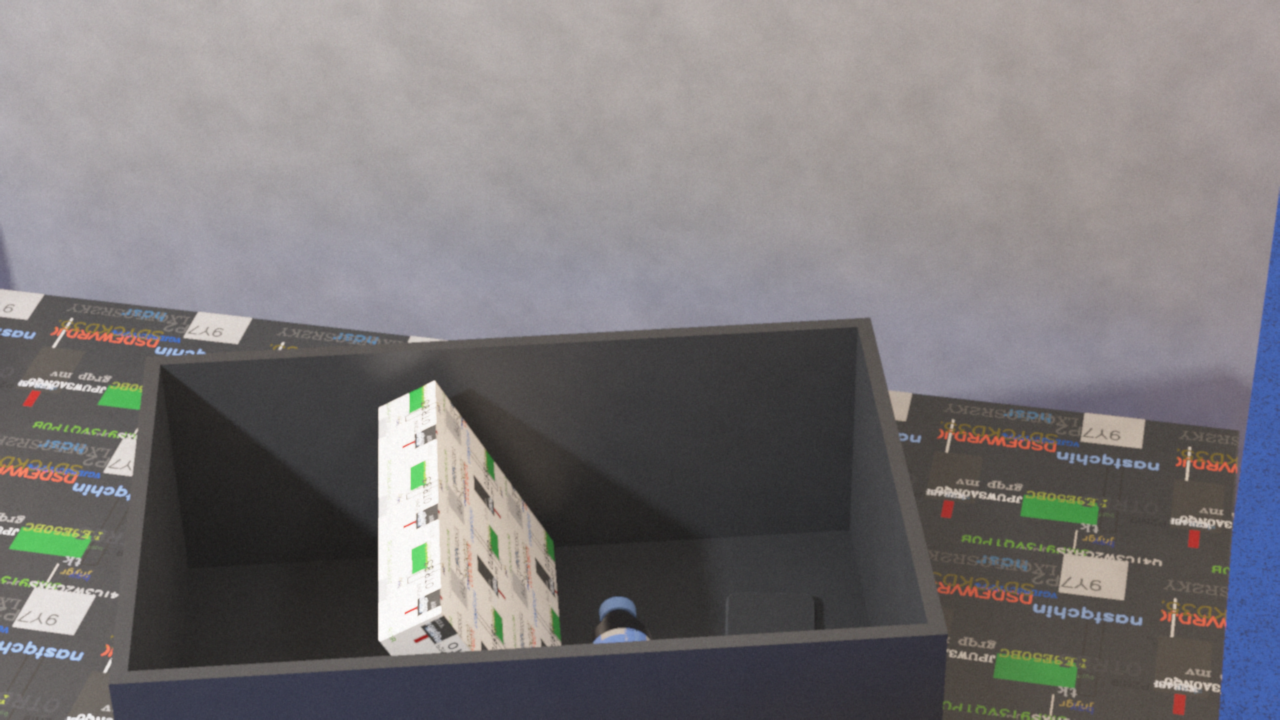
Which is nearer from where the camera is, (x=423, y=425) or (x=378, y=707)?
(x=378, y=707)

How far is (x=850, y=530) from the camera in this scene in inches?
98.04

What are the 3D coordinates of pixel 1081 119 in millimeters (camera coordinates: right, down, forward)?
(400, -218, 2588)

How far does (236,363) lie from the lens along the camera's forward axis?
234.2 centimetres

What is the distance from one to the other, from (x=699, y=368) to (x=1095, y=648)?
0.402m

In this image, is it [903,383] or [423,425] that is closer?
[423,425]

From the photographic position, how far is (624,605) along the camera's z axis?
235.5cm

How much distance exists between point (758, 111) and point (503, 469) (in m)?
0.457

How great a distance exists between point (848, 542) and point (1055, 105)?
0.448m

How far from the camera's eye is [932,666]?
2071mm

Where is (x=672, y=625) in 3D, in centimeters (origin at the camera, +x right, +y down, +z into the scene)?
(2.7, 22.3, 239.4)

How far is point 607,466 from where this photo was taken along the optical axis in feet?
7.982

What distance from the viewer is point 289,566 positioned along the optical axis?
246.4 cm

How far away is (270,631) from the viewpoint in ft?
7.859

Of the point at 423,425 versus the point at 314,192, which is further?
the point at 314,192

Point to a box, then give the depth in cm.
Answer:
(455, 540), 220.9 cm

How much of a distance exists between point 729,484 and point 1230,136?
1.837 ft

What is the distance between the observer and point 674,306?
280.5 cm
